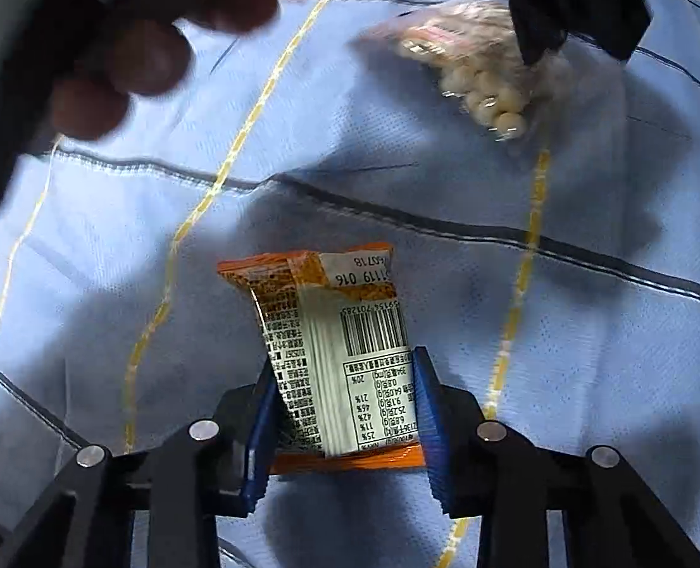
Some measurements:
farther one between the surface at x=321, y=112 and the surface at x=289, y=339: the surface at x=321, y=112
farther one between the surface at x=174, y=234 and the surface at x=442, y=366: the surface at x=174, y=234
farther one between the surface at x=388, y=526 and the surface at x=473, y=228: the surface at x=473, y=228
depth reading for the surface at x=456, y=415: 8.6 centimetres
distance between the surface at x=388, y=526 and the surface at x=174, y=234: 15.7 centimetres
